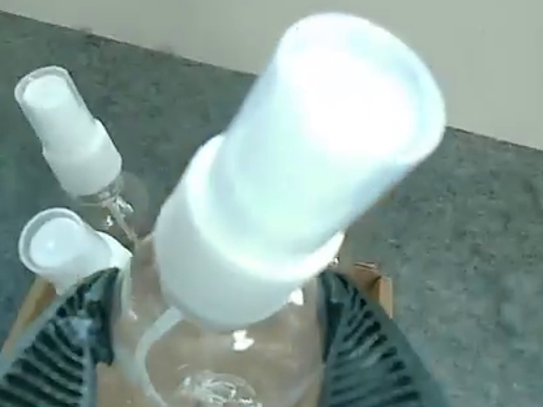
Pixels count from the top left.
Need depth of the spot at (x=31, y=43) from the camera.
400 mm
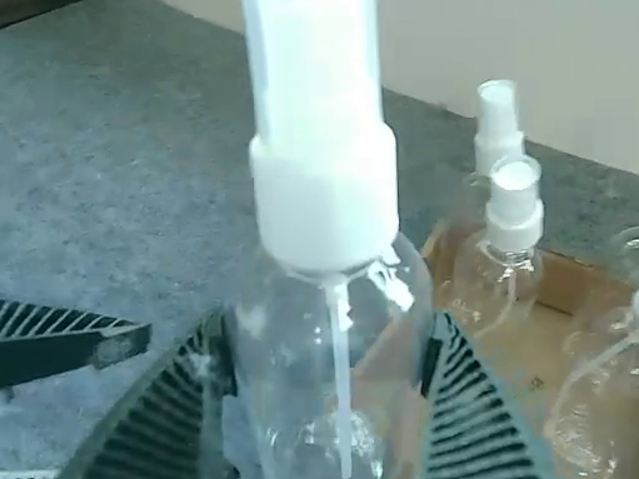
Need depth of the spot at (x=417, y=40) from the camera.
481 mm
